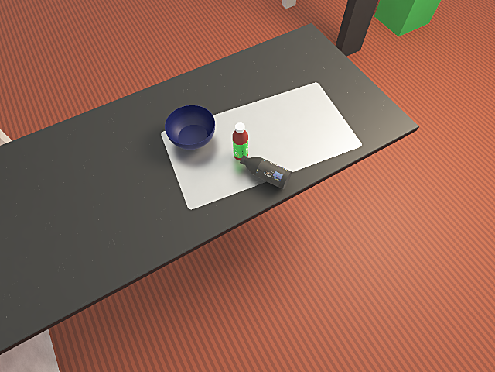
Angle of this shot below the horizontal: 61 degrees
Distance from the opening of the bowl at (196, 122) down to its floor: 6.6 cm
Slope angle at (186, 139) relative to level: 0 degrees
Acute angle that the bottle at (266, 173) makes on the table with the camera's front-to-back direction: 61 degrees
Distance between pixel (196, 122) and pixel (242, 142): 24.8 cm
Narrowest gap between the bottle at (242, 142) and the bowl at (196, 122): 7.7 cm
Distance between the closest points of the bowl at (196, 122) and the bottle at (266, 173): 12.7 cm
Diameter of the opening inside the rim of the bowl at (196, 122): 16.8 cm
